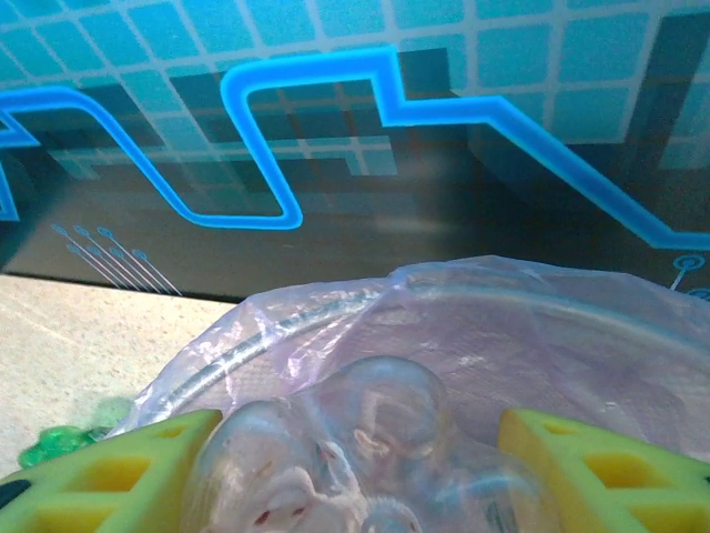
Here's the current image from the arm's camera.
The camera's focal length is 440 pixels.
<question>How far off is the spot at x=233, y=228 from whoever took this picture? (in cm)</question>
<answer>40.0 cm</answer>
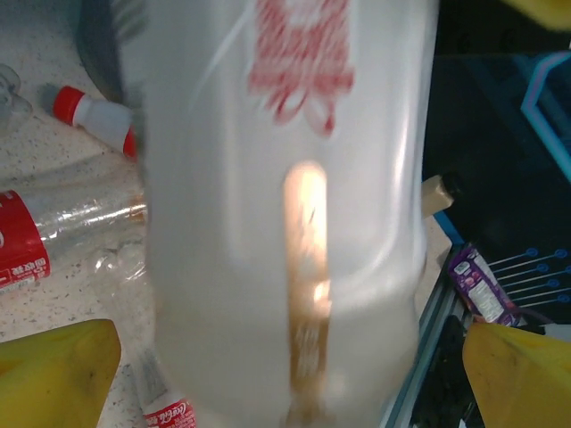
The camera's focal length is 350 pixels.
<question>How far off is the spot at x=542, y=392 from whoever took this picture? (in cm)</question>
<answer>6.6 cm</answer>
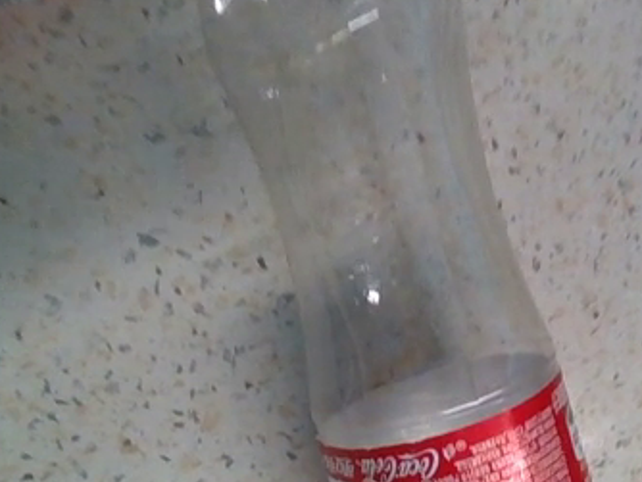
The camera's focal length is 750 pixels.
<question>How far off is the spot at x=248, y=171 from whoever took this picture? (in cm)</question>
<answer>20.6 cm</answer>
